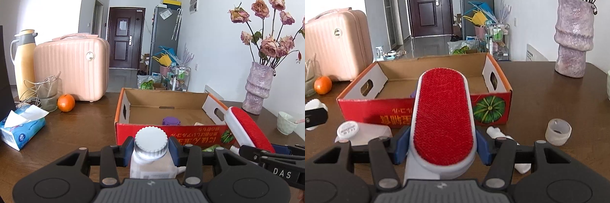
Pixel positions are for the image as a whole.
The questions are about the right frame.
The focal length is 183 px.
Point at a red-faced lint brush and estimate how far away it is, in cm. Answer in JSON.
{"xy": [442, 113], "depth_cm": 14.2}
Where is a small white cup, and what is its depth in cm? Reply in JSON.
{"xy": [558, 132], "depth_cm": 26.9}
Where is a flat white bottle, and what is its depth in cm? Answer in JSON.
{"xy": [361, 132], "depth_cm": 26.9}
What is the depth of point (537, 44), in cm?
120.6
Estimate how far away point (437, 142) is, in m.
0.12
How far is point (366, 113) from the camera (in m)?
0.32
